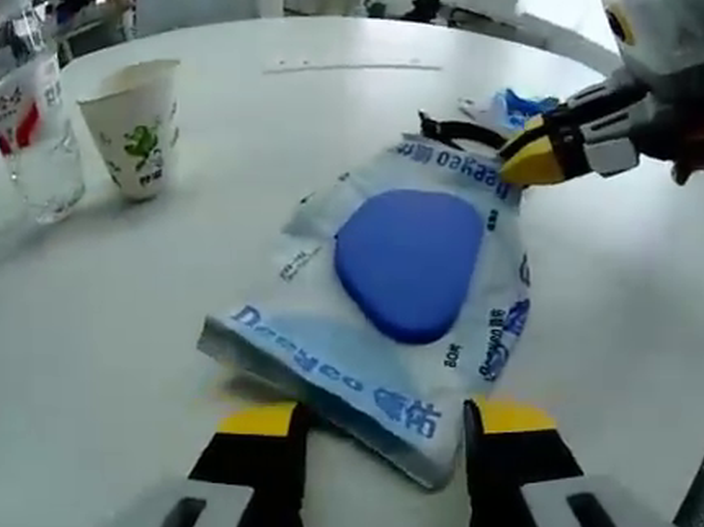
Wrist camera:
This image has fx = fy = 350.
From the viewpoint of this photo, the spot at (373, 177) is 0.225 m away.
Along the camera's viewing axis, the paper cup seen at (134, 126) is 0.162 m out.
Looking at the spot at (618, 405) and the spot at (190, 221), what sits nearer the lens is the spot at (618, 405).
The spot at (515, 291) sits 0.173 m from the camera.
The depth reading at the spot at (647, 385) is 0.138 m.
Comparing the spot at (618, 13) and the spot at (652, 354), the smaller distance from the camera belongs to the spot at (618, 13).
